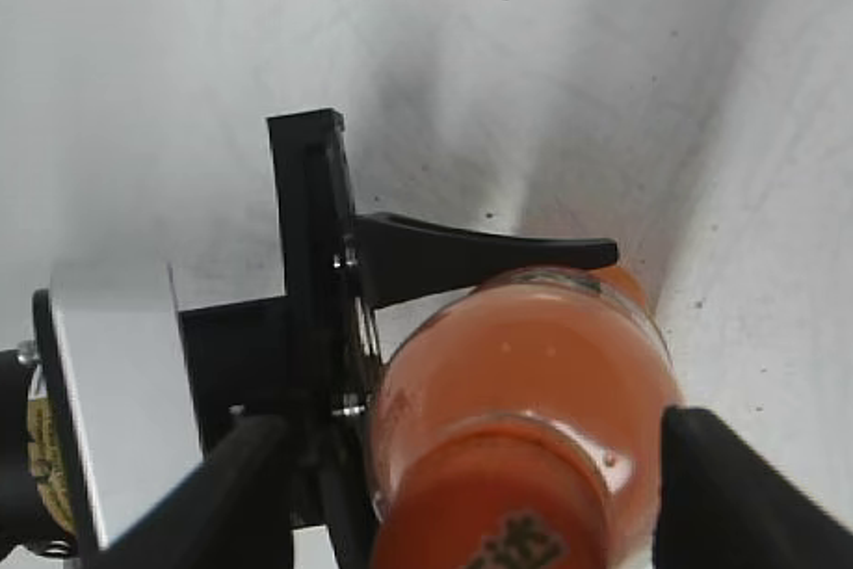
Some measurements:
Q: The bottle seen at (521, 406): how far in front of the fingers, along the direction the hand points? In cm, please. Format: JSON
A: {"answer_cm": 2.2}
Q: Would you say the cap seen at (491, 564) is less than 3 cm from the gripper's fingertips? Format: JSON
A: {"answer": true}
